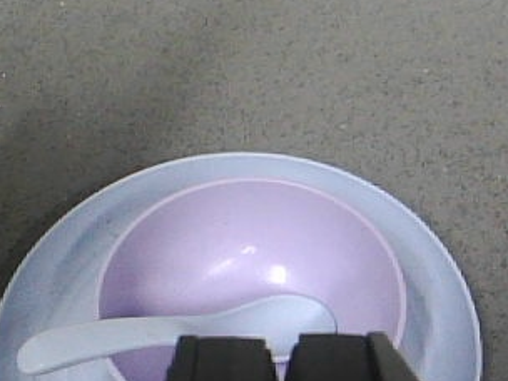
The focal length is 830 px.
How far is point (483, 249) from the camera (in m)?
0.45
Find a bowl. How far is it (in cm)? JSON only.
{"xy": [223, 244], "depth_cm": 41.0}
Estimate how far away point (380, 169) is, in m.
0.49
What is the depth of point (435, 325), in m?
0.39
